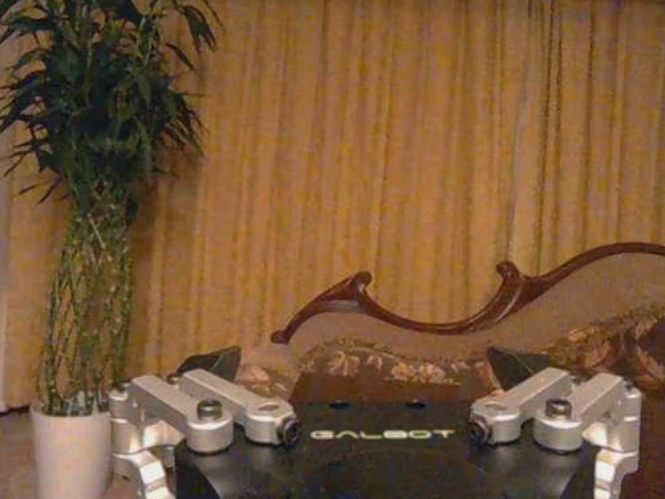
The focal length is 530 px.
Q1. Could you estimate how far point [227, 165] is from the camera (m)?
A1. about 2.60 metres

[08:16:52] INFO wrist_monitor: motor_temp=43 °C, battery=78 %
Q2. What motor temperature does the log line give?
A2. 43 °C

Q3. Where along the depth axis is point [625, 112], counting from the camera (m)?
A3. about 2.50 metres

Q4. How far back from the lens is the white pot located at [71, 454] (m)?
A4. about 1.88 metres

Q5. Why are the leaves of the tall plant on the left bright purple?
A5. They aren't purple; they're green.

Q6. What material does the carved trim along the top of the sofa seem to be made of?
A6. Wood

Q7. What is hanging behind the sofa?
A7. A yellowish curtain

